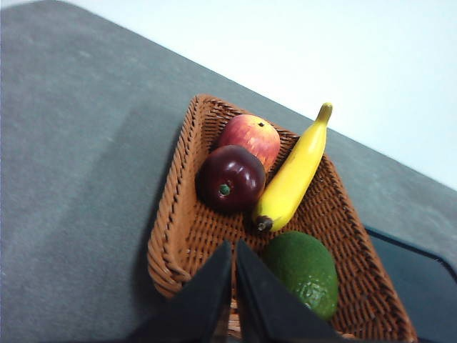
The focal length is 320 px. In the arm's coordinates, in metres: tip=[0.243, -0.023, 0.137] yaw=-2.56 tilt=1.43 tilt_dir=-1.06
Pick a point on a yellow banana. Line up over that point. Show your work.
Yellow banana: pixel (294, 175)
Going straight down, the gripper lands: below the image
Offset right in the image: about 0.100 m
Offset up in the image: about 0.213 m
Image right, in the arm's axes = (cos(yaw), sin(yaw)) = (cos(-2.56), sin(-2.56)) = (-0.836, -0.549)
Image up, in the arm's axes = (-sin(yaw), cos(yaw)) = (0.549, -0.836)
Move = offset right * image right + offset up * image up = 0.100 * (-0.836, -0.549) + 0.213 * (0.549, -0.836) = (0.033, -0.233) m
Goal = tip + move = (0.243, -0.023) + (0.033, -0.233) = (0.276, -0.256) m
Length of the move = sqrt(0.033^2 + (-0.233)^2) = 0.235 m
Lined up to begin with (within 0.02 m)? 0.235 >= 0.02, so no
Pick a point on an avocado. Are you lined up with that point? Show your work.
Avocado: pixel (306, 271)
Going straight down, the gripper lands: below the image
Offset right in the image: about 0.088 m
Offset up in the image: about 0.075 m
Image right, in the arm's axes = (cos(yaw), sin(yaw)) = (cos(-2.56), sin(-2.56)) = (-0.836, -0.549)
Image up, in the arm's axes = (-sin(yaw), cos(yaw)) = (0.549, -0.836)
Move = offset right * image right + offset up * image up = 0.088 * (-0.836, -0.549) + 0.075 * (0.549, -0.836) = (-0.032, -0.111) m
Goal = tip + move = (0.243, -0.023) + (-0.032, -0.111) = (0.211, -0.134) m
Length of the move = sqrt((-0.032)^2 + (-0.111)^2) = 0.116 m
Lined up (within 0.02 m)? 0.116 >= 0.02, so no
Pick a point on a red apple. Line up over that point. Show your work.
Red apple: pixel (251, 138)
Going straight down, the gripper lands: below the image
Offset right in the image: about 0.040 m
Offset up in the image: about 0.224 m
Image right, in the arm's axes = (cos(yaw), sin(yaw)) = (cos(-2.56), sin(-2.56)) = (-0.836, -0.549)
Image up, in the arm's axes = (-sin(yaw), cos(yaw)) = (0.549, -0.836)
Move = offset right * image right + offset up * image up = 0.040 * (-0.836, -0.549) + 0.224 * (0.549, -0.836) = (0.090, -0.209) m
Goal = tip + move = (0.243, -0.023) + (0.090, -0.209) = (0.333, -0.232) m
Length of the move = sqrt(0.090^2 + (-0.209)^2) = 0.228 m
Lined up to begin with (within 0.02 m)? 0.228 >= 0.02, so no
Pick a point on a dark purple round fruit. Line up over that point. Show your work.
Dark purple round fruit: pixel (230, 179)
Going straight down, the gripper lands: below the image
Offset right in the image: about 0.026 m
Offset up in the image: about 0.159 m
Image right, in the arm's axes = (cos(yaw), sin(yaw)) = (cos(-2.56), sin(-2.56)) = (-0.836, -0.549)
Image up, in the arm's axes = (-sin(yaw), cos(yaw)) = (0.549, -0.836)
Move = offset right * image right + offset up * image up = 0.026 * (-0.836, -0.549) + 0.159 * (0.549, -0.836) = (0.066, -0.147) m
Goal = tip + move = (0.243, -0.023) + (0.066, -0.147) = (0.309, -0.170) m
Length of the move = sqrt(0.066^2 + (-0.147)^2) = 0.161 m
Lined up to begin with (within 0.02 m)? 0.161 >= 0.02, so no
